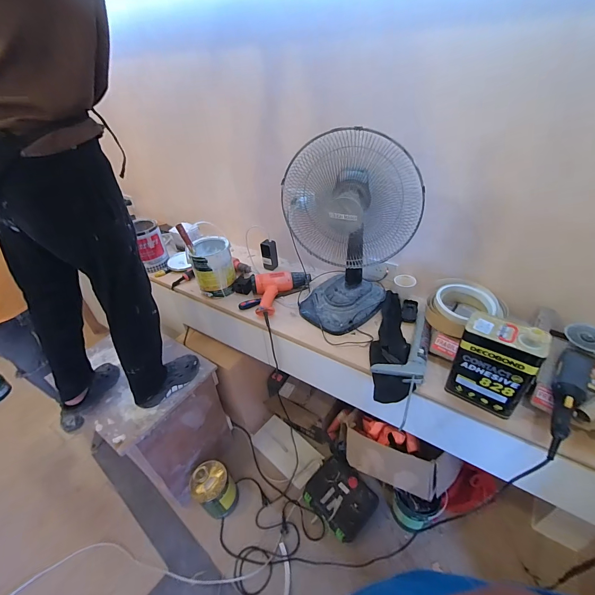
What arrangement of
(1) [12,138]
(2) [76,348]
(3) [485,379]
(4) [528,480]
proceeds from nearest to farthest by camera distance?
1. (1) [12,138]
2. (3) [485,379]
3. (4) [528,480]
4. (2) [76,348]

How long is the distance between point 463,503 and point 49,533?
1.751m

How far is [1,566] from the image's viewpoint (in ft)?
4.250

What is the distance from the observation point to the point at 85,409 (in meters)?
1.179

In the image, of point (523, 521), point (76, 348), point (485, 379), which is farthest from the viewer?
point (523, 521)

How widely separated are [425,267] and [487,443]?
59.1 cm

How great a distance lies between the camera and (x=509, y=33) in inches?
31.81

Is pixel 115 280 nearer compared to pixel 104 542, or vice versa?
pixel 115 280

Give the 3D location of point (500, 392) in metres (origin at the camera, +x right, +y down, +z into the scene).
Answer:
(0.494, 0.231, 0.771)

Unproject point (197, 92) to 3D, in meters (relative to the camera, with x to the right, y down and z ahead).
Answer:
(-0.402, -0.821, 1.269)

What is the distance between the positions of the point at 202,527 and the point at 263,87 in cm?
172.3

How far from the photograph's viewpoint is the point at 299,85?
1.065 m

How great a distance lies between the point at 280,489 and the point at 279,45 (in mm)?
1739

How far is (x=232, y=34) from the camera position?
3.472 ft

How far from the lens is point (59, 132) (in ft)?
2.177

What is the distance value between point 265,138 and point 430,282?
0.831 metres

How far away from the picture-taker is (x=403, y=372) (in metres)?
0.918

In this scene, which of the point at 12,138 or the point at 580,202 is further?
the point at 580,202

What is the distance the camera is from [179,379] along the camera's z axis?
4.129 ft

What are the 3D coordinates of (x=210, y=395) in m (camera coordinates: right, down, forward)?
(-0.373, 0.418, 1.357)

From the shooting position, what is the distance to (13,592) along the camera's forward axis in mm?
1211

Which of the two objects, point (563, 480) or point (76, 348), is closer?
point (563, 480)

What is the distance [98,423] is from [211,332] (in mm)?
547
